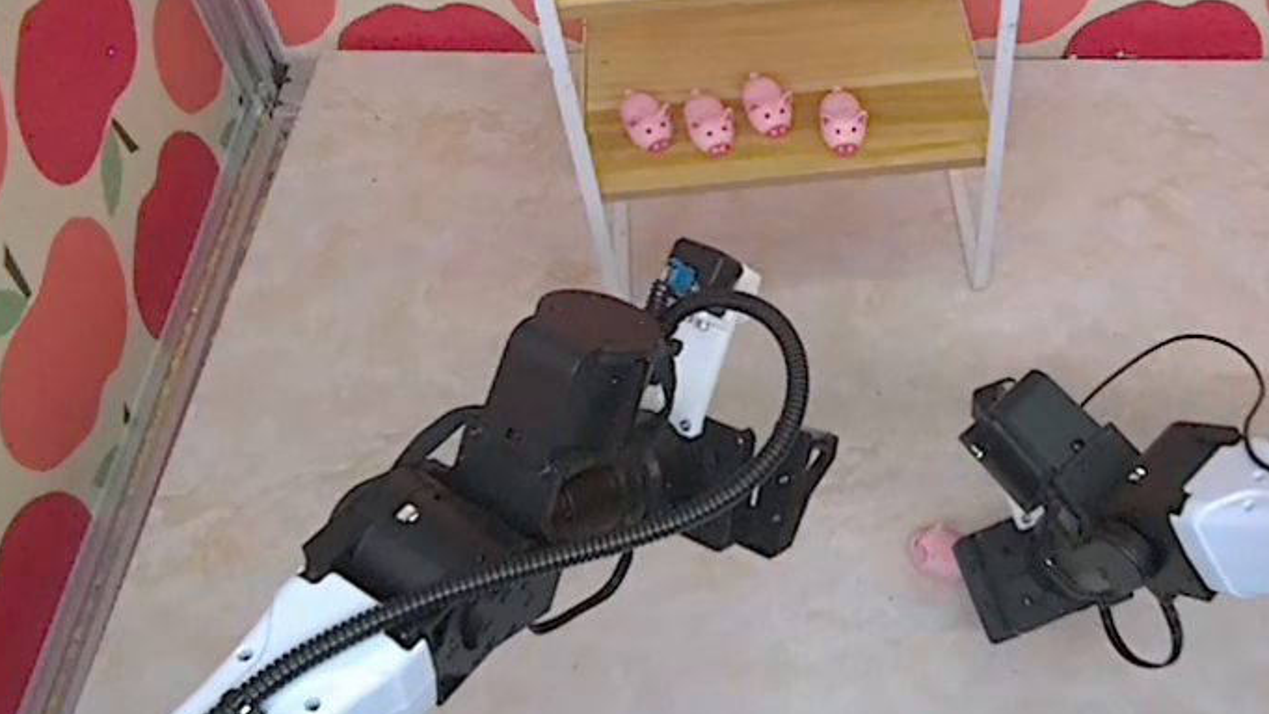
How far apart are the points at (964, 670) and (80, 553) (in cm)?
64.6
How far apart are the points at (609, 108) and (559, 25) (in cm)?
17.0
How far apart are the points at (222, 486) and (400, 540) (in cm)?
50.9
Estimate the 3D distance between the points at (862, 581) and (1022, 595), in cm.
13.9
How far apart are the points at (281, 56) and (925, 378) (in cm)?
67.7
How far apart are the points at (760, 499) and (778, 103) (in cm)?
34.6
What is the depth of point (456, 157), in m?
1.17
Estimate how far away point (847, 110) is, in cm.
95.4
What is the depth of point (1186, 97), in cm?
122.4
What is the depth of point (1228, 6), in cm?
123.1
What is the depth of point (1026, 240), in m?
1.11
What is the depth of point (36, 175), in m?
0.93
